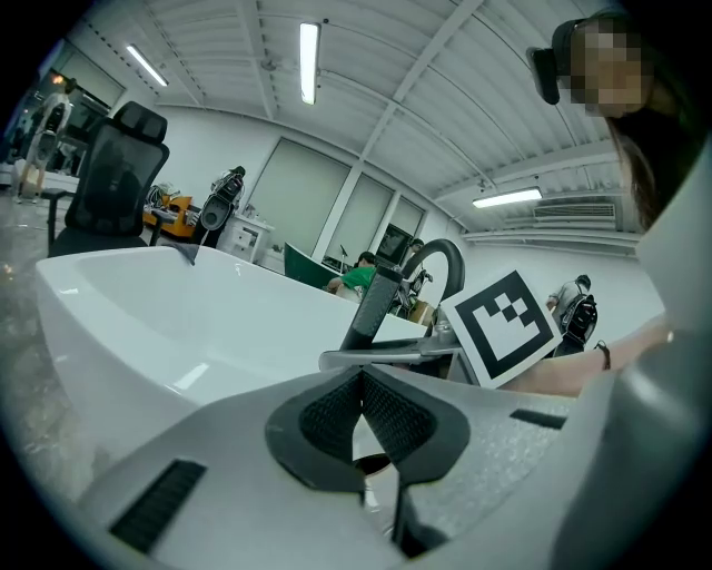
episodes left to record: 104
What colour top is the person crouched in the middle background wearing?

Their top is green.

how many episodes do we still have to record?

There are 104 episodes left to record.

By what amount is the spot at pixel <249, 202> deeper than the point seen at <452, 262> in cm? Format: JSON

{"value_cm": 248}

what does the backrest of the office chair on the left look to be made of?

Dark mesh

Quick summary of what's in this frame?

A fisheye view past dark gripper jaws shows a white tub, a square black-and-white marker, an office chair and several people in a white-walled room.

